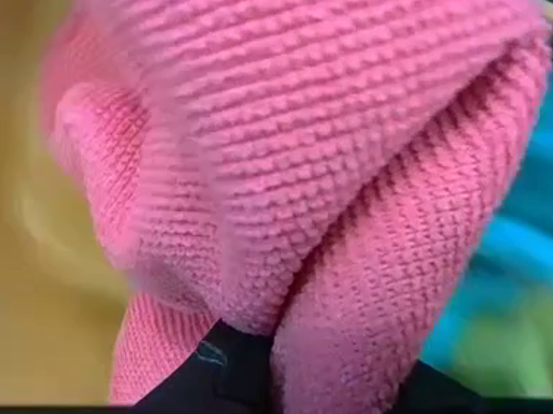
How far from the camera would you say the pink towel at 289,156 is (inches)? The range from the camera to the pink towel at 289,156 is 2.7 inches.
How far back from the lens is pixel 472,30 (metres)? The depth of pixel 472,30 is 0.070 metres.
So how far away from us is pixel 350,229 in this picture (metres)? Relative to the camera, pixel 350,229 sits at a depth of 0.074 metres.
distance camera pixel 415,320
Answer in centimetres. Pixel 415,320 sits 7.1 centimetres from the camera.
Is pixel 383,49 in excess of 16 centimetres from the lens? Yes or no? No.
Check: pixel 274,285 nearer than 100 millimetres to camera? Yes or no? Yes.
